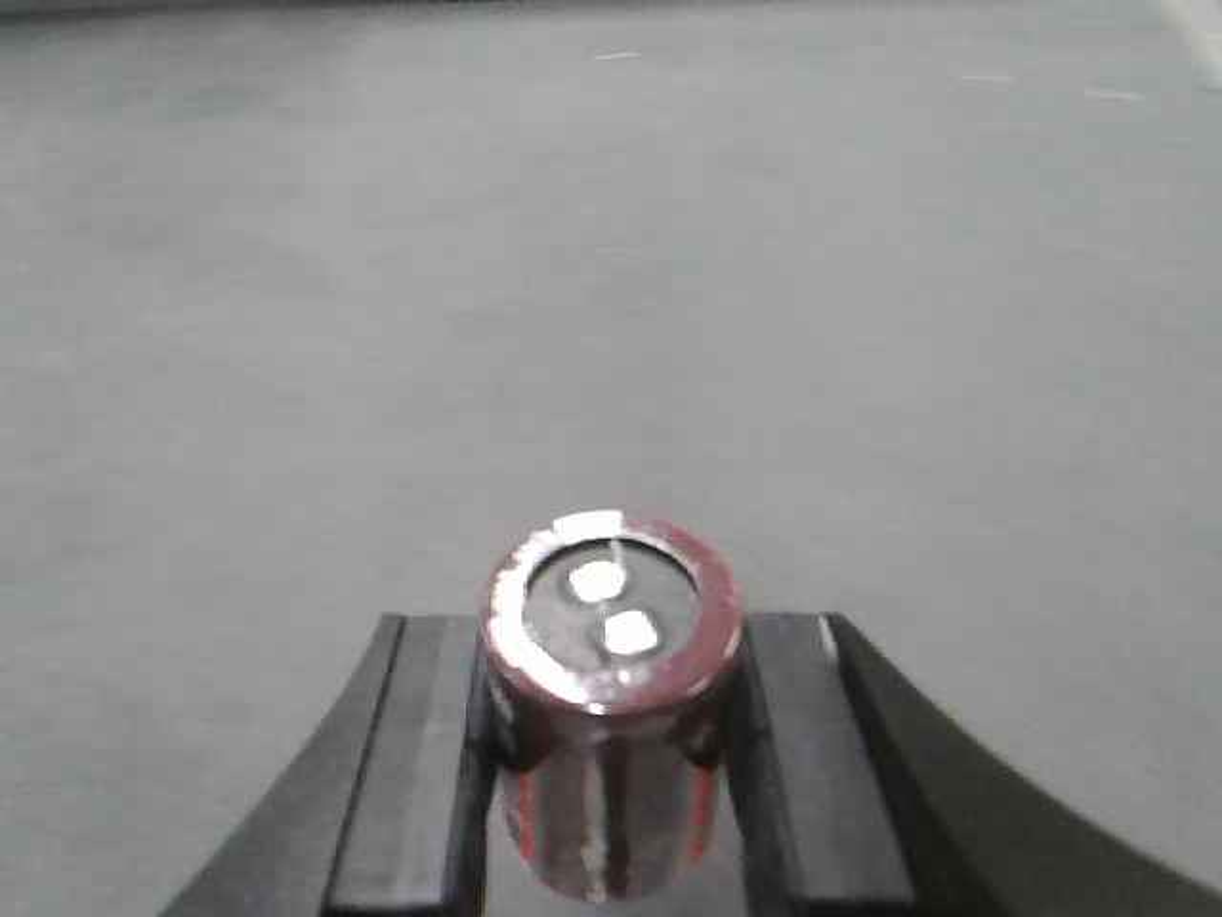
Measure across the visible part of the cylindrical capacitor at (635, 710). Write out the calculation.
Actual size ≈ 2.5 cm
Endpoints: (492, 688), (716, 723)
Size in the image = √((716 - 492)² + (723 - 688)²) = 227 px
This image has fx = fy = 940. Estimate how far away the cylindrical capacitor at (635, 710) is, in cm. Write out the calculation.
Distance from the camera = focal length × actual size / size in the image = 940 × 2.5 / 227 = 10.4 cm
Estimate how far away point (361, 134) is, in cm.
81.5
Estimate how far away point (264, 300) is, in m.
0.668
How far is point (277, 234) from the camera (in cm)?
72.2
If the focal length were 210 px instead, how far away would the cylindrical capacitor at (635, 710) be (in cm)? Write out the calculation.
Distance from the camera = focal length × actual size / size in the image = 210 × 2.5 / 227 = 2.3 cm
